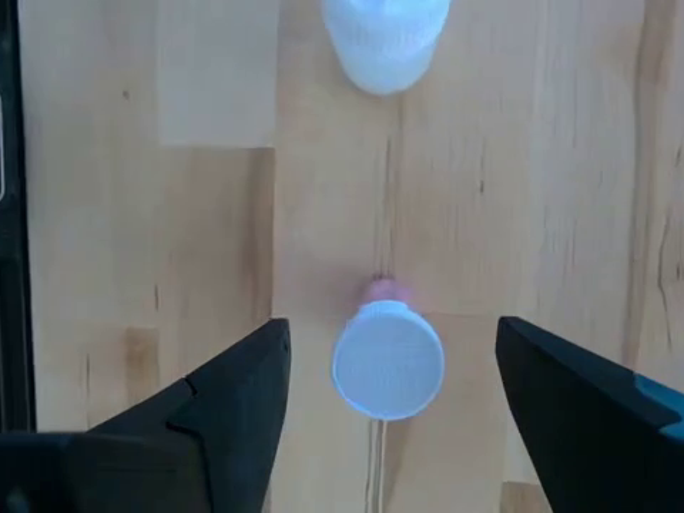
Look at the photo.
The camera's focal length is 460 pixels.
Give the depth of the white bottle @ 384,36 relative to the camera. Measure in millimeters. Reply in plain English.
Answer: The white bottle @ 384,36 is at a depth of 105 millimetres.
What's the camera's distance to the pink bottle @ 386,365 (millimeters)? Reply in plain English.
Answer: The range from the camera to the pink bottle @ 386,365 is 105 millimetres.
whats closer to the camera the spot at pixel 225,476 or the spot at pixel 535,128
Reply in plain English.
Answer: In the comparison between the spot at pixel 225,476 and the spot at pixel 535,128, the closer to the camera is the spot at pixel 225,476.
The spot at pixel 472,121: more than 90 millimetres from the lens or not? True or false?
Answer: true
